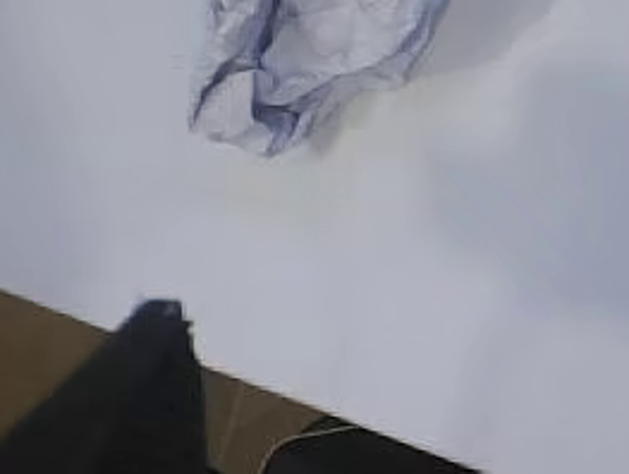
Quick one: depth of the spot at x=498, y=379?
30.3 centimetres
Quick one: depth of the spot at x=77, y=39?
38.6 centimetres
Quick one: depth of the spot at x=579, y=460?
29.1 centimetres
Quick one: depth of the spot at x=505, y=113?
31.0 centimetres
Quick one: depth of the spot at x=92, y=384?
10.1 centimetres
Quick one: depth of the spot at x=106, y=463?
9.2 centimetres
